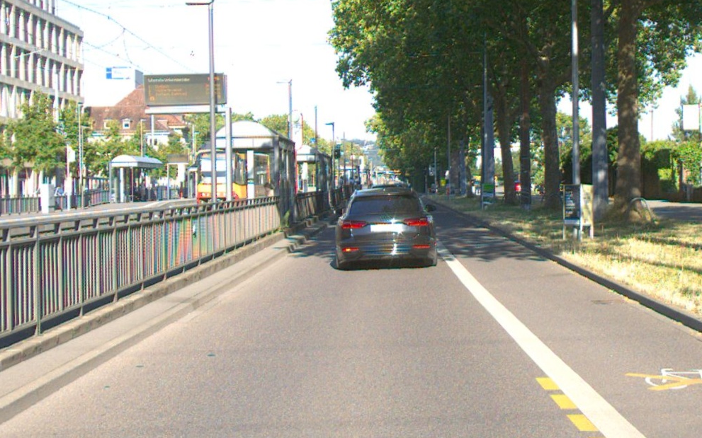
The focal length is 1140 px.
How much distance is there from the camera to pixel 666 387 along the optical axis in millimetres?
8600

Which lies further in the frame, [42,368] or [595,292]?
[595,292]

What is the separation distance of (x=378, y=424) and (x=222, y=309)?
7.53 meters

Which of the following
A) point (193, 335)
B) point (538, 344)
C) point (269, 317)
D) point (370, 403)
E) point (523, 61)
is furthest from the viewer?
point (523, 61)

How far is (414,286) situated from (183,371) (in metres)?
7.92

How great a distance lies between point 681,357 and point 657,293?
4.08m

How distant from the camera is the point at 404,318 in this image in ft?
43.3

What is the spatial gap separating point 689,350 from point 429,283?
7.59 m

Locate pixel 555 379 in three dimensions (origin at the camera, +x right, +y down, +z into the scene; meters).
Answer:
(1.61, 1.21, 9.01)

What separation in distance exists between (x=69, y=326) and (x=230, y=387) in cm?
282

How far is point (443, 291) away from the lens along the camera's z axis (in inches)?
653

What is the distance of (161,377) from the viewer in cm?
928

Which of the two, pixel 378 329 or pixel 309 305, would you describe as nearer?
pixel 378 329

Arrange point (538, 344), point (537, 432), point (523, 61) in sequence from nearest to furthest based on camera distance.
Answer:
point (537, 432) < point (538, 344) < point (523, 61)

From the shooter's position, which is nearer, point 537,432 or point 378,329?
point 537,432

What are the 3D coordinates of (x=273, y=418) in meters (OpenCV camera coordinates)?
(-0.51, 1.26, 7.66)

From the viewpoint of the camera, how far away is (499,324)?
41.1 ft

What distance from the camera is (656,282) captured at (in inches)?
623

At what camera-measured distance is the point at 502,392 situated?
8.57 metres

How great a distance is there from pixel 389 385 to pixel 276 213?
2207 cm

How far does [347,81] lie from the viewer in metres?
44.5

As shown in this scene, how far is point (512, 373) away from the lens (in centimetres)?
923

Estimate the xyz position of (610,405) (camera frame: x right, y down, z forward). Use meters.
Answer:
(1.81, 1.25, 7.96)
